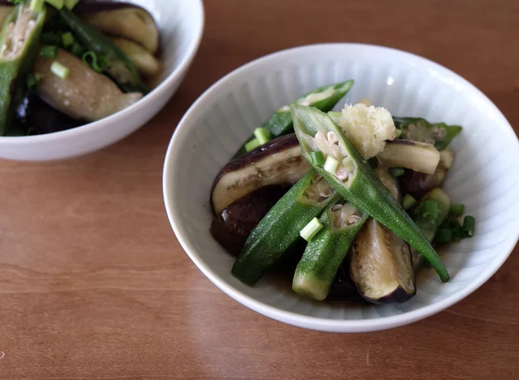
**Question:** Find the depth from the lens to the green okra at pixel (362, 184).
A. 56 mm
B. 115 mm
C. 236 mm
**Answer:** C

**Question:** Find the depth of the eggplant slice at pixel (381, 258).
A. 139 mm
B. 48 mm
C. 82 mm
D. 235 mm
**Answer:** D

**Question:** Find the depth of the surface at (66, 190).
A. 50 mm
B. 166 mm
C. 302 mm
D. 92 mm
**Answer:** C

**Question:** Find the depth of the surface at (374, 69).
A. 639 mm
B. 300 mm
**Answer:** B

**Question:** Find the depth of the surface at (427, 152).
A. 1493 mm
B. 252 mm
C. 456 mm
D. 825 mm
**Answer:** B

